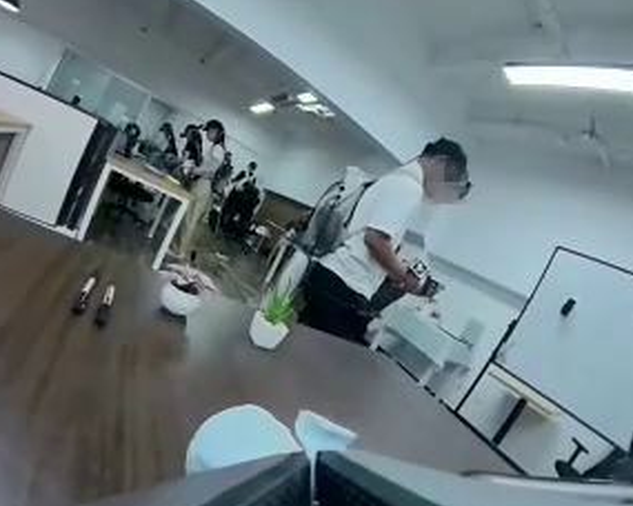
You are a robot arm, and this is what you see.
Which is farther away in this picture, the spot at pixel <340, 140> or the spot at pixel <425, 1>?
the spot at pixel <340, 140>
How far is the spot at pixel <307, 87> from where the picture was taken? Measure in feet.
9.4 ft
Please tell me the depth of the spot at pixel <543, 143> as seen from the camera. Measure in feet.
10.2 ft
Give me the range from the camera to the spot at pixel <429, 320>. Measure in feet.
10.2 ft
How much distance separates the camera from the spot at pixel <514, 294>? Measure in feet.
9.6 ft
